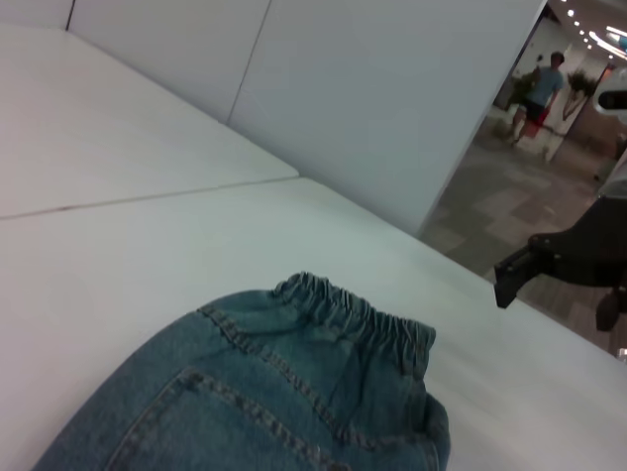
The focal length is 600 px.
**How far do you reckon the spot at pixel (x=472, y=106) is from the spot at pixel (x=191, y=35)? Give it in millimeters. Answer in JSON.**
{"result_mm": 494}

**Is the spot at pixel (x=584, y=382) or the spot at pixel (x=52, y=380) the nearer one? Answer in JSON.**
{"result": "spot at pixel (x=52, y=380)"}

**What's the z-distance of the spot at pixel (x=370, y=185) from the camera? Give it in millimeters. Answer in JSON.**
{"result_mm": 937}

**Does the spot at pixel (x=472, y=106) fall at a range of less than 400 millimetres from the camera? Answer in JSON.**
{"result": false}

